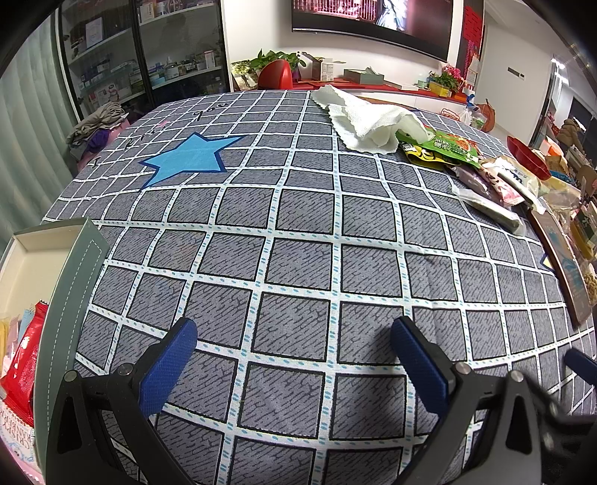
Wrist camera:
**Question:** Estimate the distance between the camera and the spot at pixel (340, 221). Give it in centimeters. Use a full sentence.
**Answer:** The z-distance from the camera to the spot at pixel (340, 221) is 15.4 centimetres.

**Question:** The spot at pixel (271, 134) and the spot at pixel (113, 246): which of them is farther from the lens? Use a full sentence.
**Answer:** Of the spot at pixel (271, 134) and the spot at pixel (113, 246), the one farther from the camera is the spot at pixel (271, 134).

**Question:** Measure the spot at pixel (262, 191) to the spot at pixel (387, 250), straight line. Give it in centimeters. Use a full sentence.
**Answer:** The segment joining the spot at pixel (262, 191) and the spot at pixel (387, 250) has a length of 10.2 centimetres.

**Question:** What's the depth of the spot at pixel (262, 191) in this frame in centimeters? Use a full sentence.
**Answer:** The distance from the camera to the spot at pixel (262, 191) is 17.1 centimetres.

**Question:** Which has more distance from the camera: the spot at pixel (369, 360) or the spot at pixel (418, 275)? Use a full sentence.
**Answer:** Comparing the spot at pixel (418, 275) with the spot at pixel (369, 360), the object at greater depth is the spot at pixel (418, 275).

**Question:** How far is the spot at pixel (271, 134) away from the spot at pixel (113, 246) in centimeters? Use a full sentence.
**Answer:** Taking depth into account, the spot at pixel (271, 134) and the spot at pixel (113, 246) are 20.6 centimetres apart.

